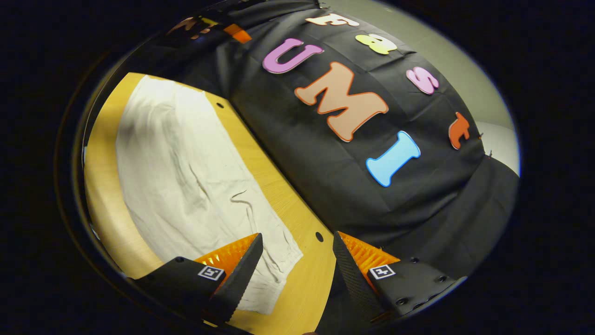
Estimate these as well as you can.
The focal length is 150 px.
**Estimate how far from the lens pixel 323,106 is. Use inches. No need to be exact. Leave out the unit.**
26

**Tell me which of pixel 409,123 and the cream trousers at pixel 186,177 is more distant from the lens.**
pixel 409,123

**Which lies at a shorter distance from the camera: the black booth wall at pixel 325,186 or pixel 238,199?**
pixel 238,199

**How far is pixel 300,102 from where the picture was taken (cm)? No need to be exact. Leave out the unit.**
68

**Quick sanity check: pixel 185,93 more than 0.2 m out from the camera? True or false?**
True

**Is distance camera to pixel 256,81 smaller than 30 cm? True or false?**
False

